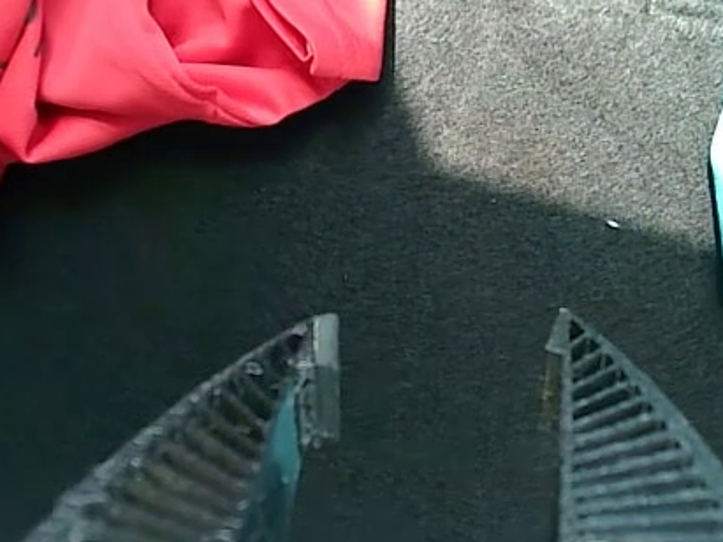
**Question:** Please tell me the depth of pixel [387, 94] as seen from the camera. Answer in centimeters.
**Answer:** About 26.2 centimeters.

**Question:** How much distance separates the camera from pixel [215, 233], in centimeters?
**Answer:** About 28.0 centimeters.

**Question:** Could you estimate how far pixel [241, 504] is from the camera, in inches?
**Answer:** About 3.7 inches.

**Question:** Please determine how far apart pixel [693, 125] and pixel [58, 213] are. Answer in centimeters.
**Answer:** About 21.7 centimeters.

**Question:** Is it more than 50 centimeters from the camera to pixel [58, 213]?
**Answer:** No.

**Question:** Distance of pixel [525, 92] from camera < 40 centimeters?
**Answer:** Yes.

